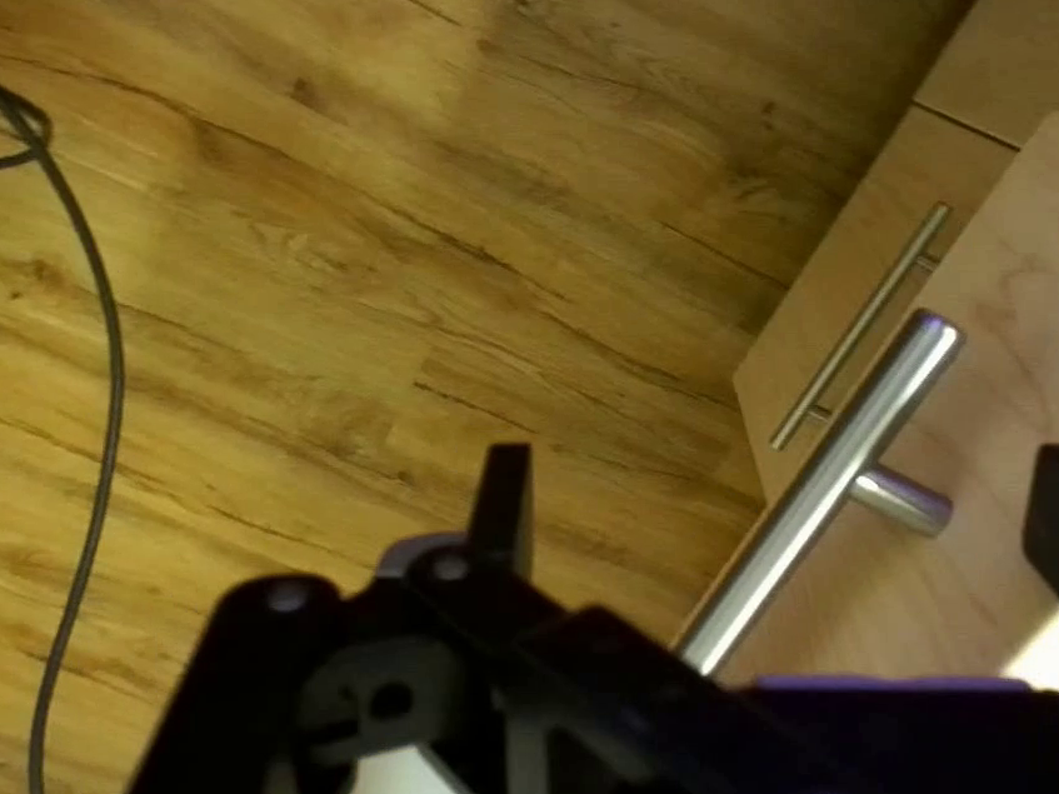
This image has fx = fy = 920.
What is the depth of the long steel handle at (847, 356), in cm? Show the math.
Real size ≈ 20.5 cm
Opposite edges: (783, 448), (951, 210)
Apparent size = sqrt((951 - 783)^2 + (448 - 210)^2) = 291 px
Depth = focal length * real size / apparent size = 920 * 20.5 / 291 = 64.8 cm
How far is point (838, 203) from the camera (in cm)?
94.8
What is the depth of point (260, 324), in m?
1.004
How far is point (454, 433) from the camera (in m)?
1.053
